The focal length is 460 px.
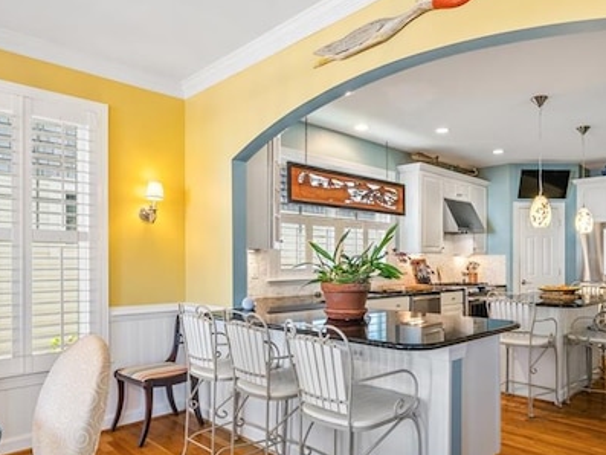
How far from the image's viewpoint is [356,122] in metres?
5.06

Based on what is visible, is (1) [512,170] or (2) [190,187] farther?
(1) [512,170]

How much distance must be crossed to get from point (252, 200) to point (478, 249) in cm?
457

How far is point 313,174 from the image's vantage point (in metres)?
4.87

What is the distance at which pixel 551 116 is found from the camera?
4578mm

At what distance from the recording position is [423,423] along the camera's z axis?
2172 mm

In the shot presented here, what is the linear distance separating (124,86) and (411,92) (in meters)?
2.38

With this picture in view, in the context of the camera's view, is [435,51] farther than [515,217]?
No

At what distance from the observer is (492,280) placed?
711 centimetres

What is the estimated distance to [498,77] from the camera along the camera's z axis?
3.64 m

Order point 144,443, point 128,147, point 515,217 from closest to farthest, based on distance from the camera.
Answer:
point 144,443 < point 128,147 < point 515,217

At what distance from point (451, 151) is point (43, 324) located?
511 centimetres

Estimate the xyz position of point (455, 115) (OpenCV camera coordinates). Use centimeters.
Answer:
(161, -117, 469)

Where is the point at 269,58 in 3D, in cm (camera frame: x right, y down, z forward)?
(-21, -117, 336)

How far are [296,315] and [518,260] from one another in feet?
16.7

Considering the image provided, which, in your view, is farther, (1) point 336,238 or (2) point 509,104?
(1) point 336,238

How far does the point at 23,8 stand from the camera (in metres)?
3.14

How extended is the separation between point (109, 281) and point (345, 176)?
259 cm

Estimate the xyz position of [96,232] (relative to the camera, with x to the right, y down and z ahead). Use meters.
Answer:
(-1.53, 0.05, 3.76)

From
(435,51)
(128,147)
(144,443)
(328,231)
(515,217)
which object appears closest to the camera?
(435,51)

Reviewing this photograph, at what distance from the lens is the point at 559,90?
384cm

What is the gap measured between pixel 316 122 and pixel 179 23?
2.13 metres

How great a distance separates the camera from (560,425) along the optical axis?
10.7 feet
